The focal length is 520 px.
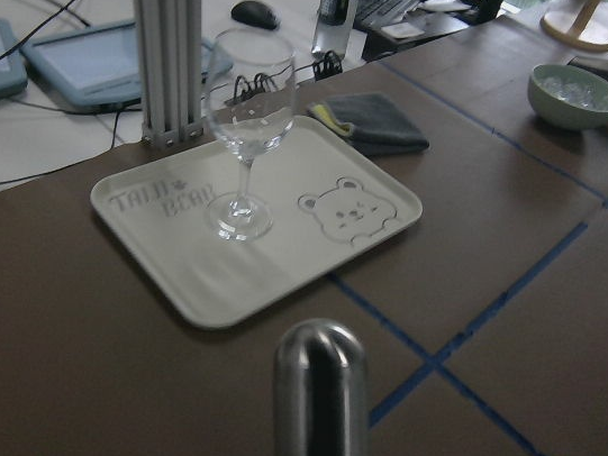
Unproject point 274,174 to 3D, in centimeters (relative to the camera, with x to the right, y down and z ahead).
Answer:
(-3.8, -6.9, 67.2)

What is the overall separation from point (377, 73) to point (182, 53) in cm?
47.6

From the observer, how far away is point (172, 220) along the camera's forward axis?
22.67 inches

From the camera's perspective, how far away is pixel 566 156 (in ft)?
2.712

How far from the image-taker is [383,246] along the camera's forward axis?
1.982ft

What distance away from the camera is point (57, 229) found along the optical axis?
53.9 cm

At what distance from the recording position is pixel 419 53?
1.077 meters

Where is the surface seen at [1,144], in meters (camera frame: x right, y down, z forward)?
(-0.466, -0.129, 0.788)

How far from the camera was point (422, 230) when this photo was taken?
637 mm

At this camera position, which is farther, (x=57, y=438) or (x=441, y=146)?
(x=441, y=146)

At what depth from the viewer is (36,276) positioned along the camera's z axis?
487mm

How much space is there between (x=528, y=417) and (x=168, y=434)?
307mm

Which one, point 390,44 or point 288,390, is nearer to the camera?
point 288,390

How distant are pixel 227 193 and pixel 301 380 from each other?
0.517 metres

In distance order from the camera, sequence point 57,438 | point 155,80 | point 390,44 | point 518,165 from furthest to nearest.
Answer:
point 390,44, point 518,165, point 155,80, point 57,438

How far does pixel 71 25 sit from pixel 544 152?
95.2 centimetres

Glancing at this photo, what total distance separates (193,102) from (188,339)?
1.017 ft

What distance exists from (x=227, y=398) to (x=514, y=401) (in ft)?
0.832

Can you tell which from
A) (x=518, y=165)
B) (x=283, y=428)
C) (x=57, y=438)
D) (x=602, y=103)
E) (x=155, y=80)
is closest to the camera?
(x=283, y=428)

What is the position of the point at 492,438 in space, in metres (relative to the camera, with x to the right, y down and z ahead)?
(0.157, 0.175, 0.440)

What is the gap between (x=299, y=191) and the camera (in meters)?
0.653

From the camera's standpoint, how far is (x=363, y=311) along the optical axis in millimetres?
522

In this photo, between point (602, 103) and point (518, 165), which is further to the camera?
point (602, 103)
